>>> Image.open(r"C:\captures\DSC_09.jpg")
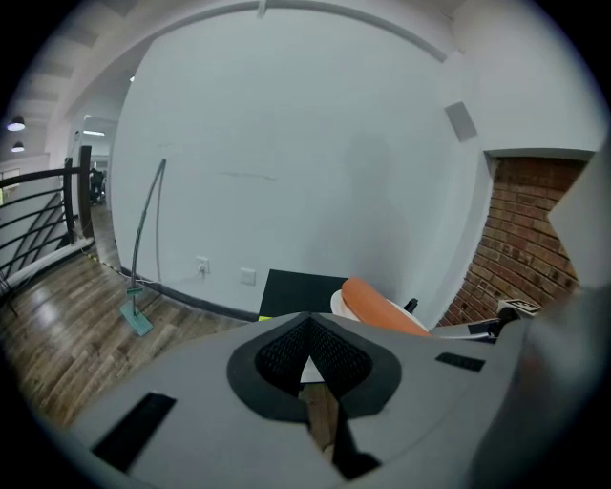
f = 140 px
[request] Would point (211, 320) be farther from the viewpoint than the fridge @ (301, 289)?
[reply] yep
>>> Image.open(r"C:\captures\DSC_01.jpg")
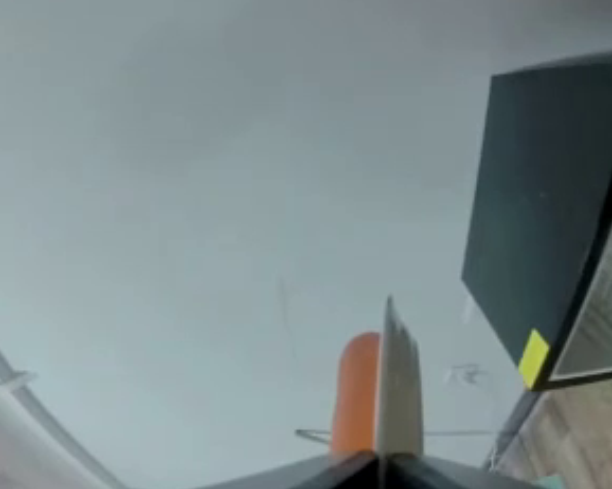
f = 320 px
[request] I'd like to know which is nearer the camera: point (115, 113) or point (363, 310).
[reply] point (115, 113)
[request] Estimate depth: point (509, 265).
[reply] 43.0 cm
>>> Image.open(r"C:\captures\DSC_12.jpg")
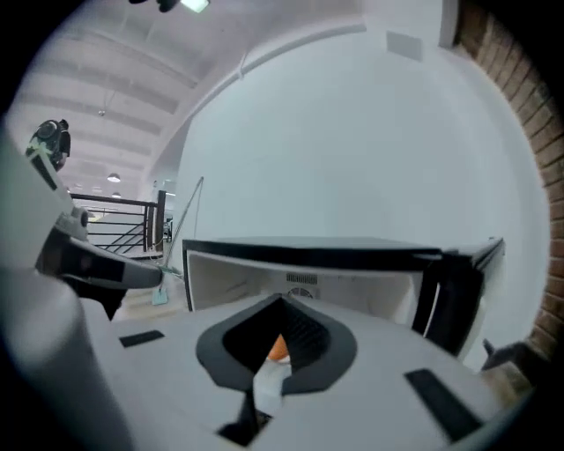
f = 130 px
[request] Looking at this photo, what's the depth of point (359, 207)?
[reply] 42.2 cm
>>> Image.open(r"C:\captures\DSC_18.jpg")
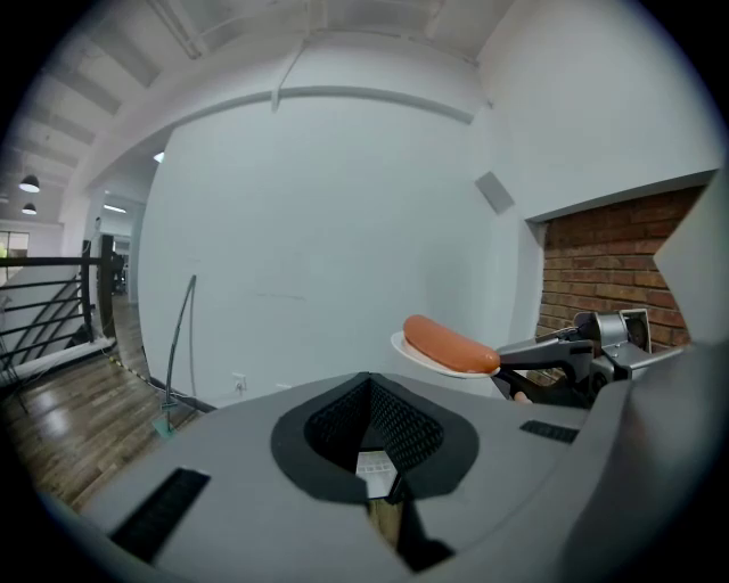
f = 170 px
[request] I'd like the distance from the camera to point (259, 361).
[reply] 76.1 cm
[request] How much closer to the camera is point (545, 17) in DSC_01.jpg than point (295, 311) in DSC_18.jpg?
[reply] 34.1 cm
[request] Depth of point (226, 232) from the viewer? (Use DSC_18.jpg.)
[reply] 70.8 cm
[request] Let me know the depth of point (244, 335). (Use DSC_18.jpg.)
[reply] 74.8 cm
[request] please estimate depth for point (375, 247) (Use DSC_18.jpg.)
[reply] 76.4 cm
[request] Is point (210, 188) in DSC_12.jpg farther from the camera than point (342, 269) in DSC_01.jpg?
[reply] yep
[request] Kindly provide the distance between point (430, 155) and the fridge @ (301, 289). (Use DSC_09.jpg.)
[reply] 95.8 cm
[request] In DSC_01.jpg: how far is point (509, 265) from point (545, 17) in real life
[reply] 46.5 cm
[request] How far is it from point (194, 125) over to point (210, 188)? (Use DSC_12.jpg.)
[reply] 121.9 cm
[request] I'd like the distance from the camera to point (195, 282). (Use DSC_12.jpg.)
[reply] 23.9 cm
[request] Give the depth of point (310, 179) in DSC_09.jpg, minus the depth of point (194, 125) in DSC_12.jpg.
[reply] -64.6 cm
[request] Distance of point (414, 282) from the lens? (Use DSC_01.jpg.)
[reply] 71.8 cm
